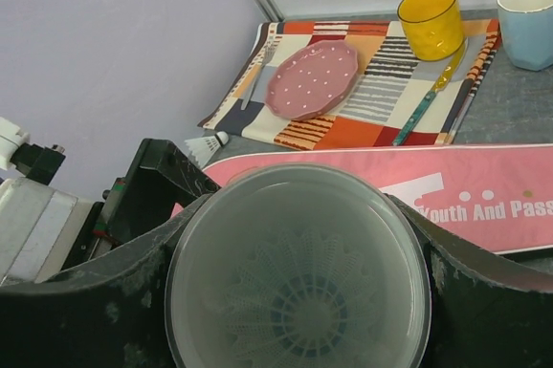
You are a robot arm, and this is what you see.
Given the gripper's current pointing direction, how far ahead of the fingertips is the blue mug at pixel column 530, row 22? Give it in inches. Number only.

12.5

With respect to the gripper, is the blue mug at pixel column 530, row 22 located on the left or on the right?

right

